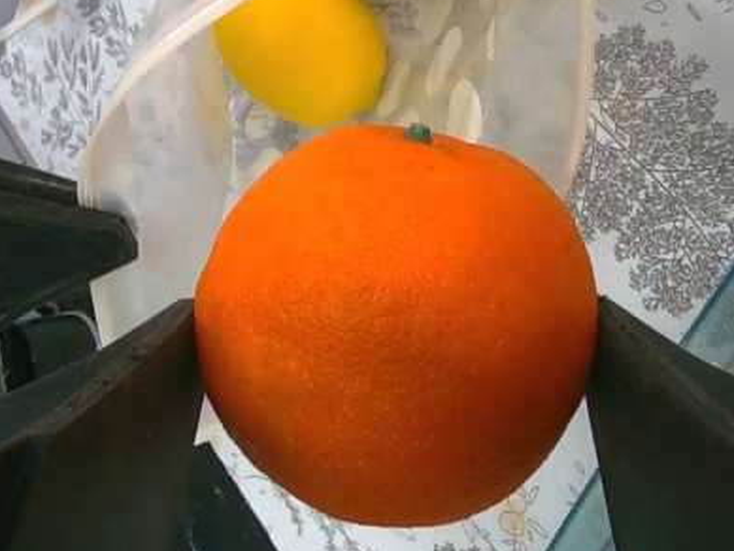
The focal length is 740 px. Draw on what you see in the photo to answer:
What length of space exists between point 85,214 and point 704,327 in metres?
0.164

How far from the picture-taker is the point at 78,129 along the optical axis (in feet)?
1.806

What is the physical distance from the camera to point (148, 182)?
18.7 centimetres

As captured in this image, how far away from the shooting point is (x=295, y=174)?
0.126m

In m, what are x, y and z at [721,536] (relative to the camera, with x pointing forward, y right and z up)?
(0.083, 0.040, -0.029)

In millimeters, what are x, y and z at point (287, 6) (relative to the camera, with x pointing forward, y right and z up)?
(309, -34, 114)

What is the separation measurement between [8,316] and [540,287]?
12.7 cm

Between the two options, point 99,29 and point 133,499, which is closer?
point 133,499

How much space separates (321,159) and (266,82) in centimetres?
21.5

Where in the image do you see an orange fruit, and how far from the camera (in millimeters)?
(395,325), 113 millimeters

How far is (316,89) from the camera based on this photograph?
323mm

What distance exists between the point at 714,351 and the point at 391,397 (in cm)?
12.9

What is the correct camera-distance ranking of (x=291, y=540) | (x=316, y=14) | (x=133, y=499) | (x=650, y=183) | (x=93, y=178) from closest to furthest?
(x=133, y=499)
(x=93, y=178)
(x=650, y=183)
(x=316, y=14)
(x=291, y=540)

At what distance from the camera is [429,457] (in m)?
0.118

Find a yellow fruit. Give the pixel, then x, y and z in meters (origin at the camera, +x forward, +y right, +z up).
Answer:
[300,40], at (0.312, -0.028, 0.100)

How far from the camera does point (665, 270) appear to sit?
28.1 centimetres

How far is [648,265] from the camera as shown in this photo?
11.24 inches

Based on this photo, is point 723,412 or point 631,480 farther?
point 631,480

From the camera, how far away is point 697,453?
0.292 ft
